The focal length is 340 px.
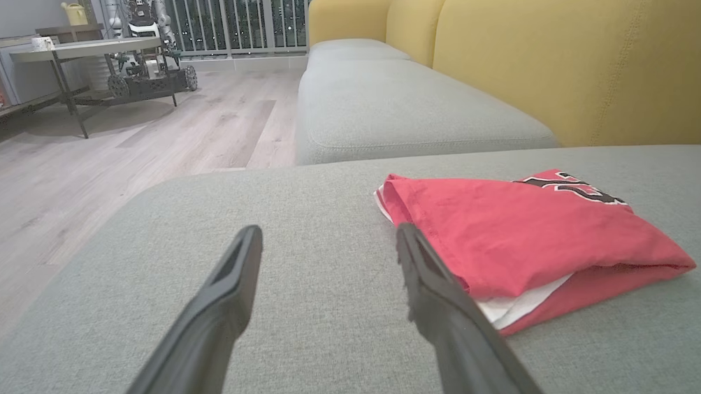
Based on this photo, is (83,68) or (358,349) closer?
(358,349)

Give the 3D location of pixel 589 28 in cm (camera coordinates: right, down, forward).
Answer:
(48.1, -33.8, 68.3)

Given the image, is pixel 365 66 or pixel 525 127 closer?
pixel 525 127

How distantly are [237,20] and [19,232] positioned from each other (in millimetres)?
3061

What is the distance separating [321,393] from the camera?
215 mm

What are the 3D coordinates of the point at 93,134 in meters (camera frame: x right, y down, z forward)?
(-1.435, -0.347, 1.756)

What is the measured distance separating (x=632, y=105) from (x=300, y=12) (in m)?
3.333

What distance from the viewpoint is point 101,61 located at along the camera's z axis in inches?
98.67

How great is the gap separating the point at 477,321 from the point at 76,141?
219.7 cm

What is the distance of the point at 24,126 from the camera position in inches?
76.20

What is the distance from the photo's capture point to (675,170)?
0.454m

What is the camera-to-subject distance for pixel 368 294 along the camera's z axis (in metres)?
0.276

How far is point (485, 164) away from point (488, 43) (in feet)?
2.534

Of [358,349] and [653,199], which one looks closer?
[358,349]

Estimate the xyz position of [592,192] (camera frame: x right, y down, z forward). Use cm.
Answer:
(22.3, -0.5, 32.6)

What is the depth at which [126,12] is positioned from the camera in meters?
2.202

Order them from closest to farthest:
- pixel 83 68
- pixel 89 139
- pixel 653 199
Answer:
pixel 653 199 → pixel 89 139 → pixel 83 68

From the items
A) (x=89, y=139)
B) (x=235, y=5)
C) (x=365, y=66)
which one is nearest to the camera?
(x=365, y=66)

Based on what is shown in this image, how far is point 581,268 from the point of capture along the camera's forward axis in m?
0.258

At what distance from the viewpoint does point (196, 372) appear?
63 millimetres

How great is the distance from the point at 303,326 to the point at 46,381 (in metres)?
0.182

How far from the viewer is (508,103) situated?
0.972m

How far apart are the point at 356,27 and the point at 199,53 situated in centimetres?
194.5
